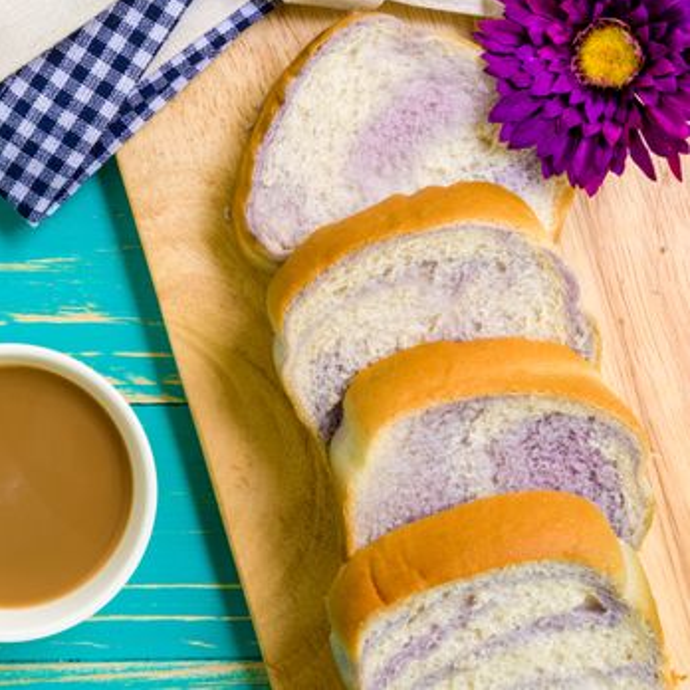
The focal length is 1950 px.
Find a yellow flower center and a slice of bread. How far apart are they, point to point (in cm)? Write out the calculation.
Yellow flower center: at (607, 54), depth ≈ 54.4 cm
Slice of bread: at (375, 133), depth ≈ 56.0 cm
Gap in the image plane ≈ 6.6 cm
Depth gap = 56.0 − 54.4 = 1.6 cm
Straight-line distance = √(gap in the image plane² + depth gap²) = √(6.6² + 1.6²) = 6.8 cm
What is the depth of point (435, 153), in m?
0.561
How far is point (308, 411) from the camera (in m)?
0.552
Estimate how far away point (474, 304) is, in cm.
54.5
